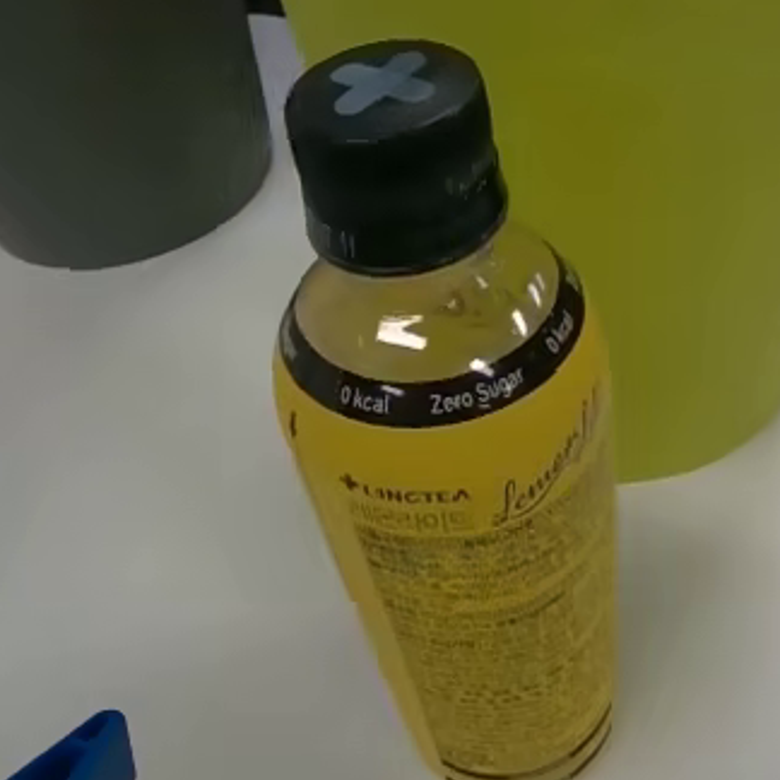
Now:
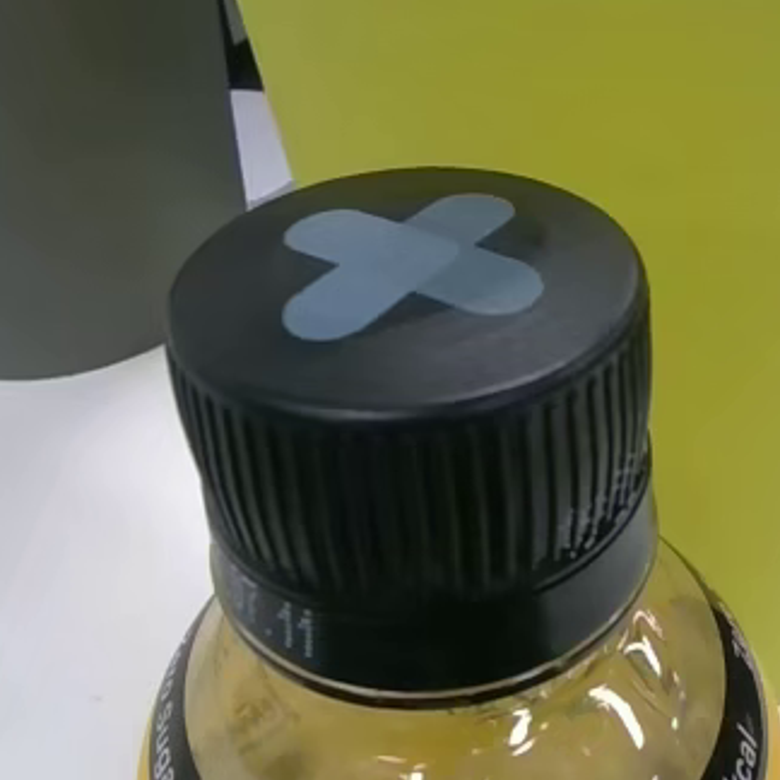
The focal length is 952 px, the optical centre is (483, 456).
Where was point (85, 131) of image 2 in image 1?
[135, 52]
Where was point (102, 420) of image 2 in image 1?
[163, 296]
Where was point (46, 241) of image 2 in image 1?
[109, 148]
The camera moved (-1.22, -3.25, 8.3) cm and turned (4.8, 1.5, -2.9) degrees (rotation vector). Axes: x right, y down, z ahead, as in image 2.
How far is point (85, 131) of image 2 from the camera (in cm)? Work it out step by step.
Match in image 1: (135, 52)
Lens distortion: small
With the camera's turn undone = (135, 52) rotated by (-4.8, -1.5, 2.9) degrees = (137, 123)
Parallax in x = 137 - 85 = 52 px
Pixels from centre = 137 - 483 = -346 px
Depth = (focal length * move right - pixels from centre * move ahead) / parallax = (952 * (-1.22) - (-346) * 8.3) / 52 = (-1161.44 - (-2871.8)) / 52 = 1710.36 / 52 = 32.9 cm
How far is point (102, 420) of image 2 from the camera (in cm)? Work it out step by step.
Match in image 1: (163, 296)
Lens distortion: small
With the camera's turn undone = (163, 296) rotated by (-4.8, -1.5, 2.9) degrees = (145, 359)
Parallax in y = 359 - 420 = -61 px
Pixels from centre = 359 - 456 = -97 px
Depth = (focal length * move down - pixels from centre * move ahead) / parallax = (952 * (-3.25) - (-97) * 8.3) / (-61) = (-3094 - (-805.1)) / (-61) = -2288.9 / (-61) = 37.5 cm
